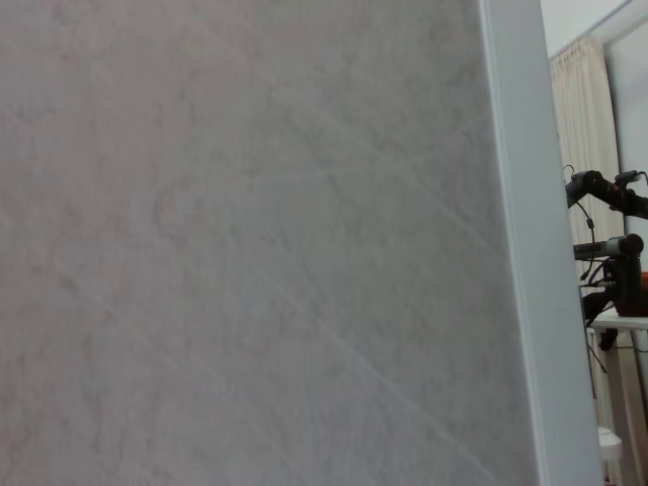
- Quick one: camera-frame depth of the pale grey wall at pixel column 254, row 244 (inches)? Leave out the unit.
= 21.0
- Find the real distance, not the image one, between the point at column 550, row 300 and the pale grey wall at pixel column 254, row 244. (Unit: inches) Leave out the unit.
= 10.8
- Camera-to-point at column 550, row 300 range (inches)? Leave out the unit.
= 22.3
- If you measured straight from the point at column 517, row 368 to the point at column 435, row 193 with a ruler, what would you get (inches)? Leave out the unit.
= 6.8
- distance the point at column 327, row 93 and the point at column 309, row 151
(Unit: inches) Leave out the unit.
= 2.2
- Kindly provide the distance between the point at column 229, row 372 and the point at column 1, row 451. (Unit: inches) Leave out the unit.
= 7.4
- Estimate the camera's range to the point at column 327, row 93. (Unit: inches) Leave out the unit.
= 21.8
